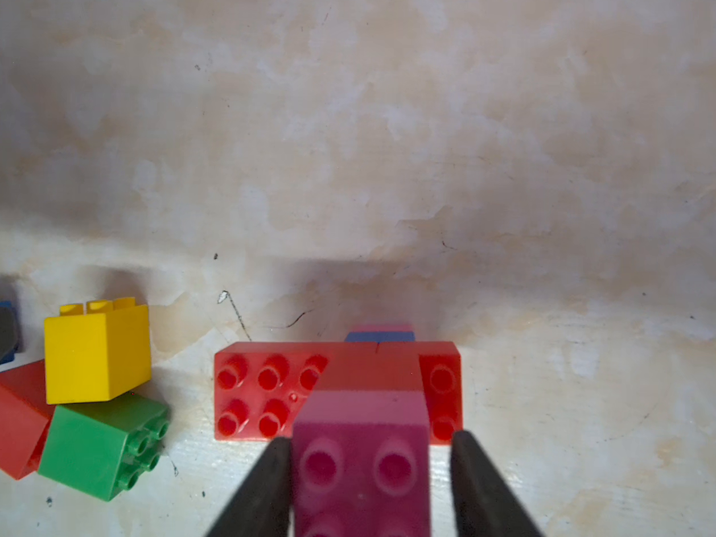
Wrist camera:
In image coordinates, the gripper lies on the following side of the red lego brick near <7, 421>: right.
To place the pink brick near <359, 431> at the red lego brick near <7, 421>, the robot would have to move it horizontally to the left in the image.
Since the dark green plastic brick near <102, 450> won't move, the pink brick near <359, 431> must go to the left in the image to meet it.
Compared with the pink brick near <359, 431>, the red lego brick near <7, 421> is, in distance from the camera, farther.
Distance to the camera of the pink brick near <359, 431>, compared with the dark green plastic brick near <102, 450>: closer.
